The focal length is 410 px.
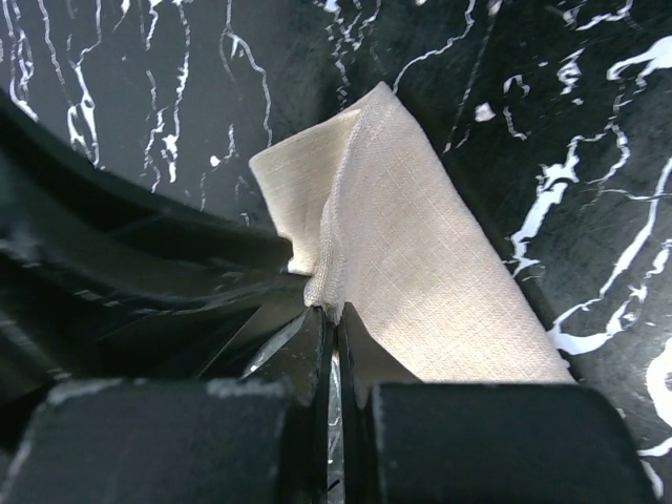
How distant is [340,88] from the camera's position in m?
0.176

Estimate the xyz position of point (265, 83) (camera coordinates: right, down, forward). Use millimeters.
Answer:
(-35, -81, 191)

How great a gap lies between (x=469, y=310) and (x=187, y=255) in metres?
0.109

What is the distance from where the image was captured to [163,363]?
11.7 cm

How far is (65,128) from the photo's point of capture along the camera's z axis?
25.9 cm

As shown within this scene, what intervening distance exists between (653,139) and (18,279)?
178 millimetres

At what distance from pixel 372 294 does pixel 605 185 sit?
95 mm

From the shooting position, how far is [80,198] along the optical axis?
0.095m

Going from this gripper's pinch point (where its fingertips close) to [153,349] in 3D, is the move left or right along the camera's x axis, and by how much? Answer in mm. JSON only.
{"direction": "left", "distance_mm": 48}

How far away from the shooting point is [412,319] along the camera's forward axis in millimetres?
174

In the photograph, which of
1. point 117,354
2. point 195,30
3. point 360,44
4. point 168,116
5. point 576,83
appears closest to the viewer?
point 117,354

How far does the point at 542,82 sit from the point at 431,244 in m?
0.070

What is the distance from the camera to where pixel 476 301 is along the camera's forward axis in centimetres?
16.3

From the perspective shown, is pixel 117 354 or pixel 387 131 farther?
pixel 387 131

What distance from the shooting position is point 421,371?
0.598ft

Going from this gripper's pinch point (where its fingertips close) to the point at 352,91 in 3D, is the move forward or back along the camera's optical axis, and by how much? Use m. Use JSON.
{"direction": "forward", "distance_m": 0.026}

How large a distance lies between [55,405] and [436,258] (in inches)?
5.69

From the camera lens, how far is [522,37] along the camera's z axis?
0.143 meters

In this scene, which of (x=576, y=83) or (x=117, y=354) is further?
(x=576, y=83)

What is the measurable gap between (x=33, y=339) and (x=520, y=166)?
0.516 ft

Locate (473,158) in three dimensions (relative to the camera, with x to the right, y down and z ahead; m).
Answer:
(0.053, -0.039, 0.163)

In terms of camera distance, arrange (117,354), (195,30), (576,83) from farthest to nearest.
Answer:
(195,30)
(576,83)
(117,354)

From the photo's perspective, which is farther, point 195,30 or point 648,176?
point 195,30

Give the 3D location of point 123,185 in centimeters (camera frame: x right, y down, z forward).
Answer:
(-6.1, -2.0, 11.6)

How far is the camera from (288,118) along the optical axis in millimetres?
192

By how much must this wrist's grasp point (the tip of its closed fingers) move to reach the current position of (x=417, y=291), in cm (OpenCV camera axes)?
(3.4, -0.5, 2.1)

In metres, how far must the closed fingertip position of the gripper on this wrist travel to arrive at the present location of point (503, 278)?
0.069
